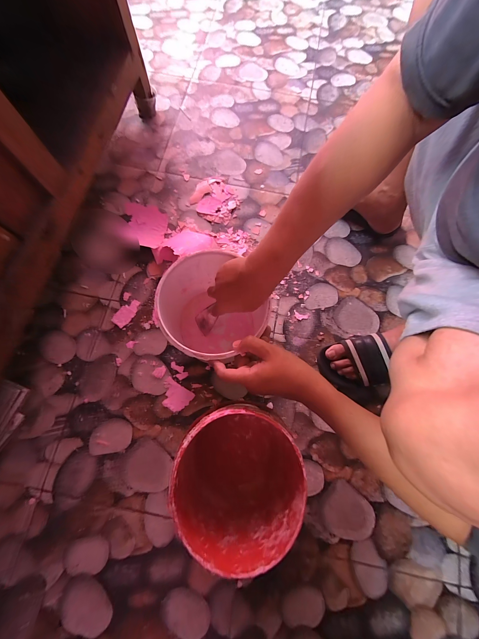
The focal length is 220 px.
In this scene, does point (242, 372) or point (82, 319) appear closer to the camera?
point (242, 372)

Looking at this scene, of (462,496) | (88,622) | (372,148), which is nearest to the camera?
(462,496)

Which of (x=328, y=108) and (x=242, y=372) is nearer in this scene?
(x=242, y=372)

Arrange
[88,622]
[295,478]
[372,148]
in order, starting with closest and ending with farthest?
[372,148] → [295,478] → [88,622]

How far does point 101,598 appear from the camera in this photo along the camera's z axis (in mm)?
385

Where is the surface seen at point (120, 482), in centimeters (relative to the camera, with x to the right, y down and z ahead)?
(-23.5, 32.1, 43.3)

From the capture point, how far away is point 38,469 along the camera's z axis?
1.426 feet

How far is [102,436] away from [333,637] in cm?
53.8

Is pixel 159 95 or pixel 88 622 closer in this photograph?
pixel 88 622

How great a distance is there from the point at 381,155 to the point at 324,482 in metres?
0.544

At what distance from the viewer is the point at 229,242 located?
57.9 cm

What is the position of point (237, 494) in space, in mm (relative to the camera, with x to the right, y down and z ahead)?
(-4, 325, 414)

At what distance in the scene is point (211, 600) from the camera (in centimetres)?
39.3

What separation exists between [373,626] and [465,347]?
1.867 feet

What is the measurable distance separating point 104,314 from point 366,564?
73.7 cm

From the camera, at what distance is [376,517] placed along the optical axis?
0.435m

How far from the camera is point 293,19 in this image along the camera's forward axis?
86.1 cm

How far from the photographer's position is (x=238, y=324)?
0.510 meters

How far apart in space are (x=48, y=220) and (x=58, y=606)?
0.697 meters

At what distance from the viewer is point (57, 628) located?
37.6 cm

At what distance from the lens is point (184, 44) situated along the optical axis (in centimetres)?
80.6

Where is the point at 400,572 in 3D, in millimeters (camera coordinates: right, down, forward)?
(300, 474, 421)

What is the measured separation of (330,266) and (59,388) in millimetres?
698
